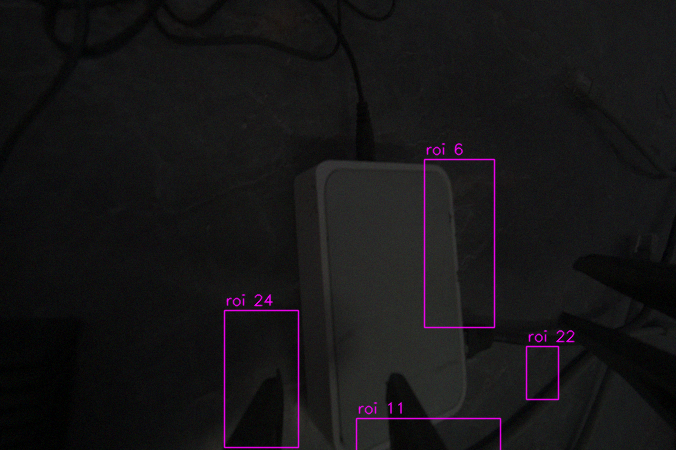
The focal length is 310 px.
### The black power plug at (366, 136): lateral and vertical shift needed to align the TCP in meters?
0.019 metres right and 0.057 metres up

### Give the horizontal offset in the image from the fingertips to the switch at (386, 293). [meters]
0.024 metres right

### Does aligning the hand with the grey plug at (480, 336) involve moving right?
yes

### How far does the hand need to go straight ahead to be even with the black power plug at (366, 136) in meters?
0.078 metres

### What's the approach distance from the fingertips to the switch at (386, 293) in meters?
0.034 metres

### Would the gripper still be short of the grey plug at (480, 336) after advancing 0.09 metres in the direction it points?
no

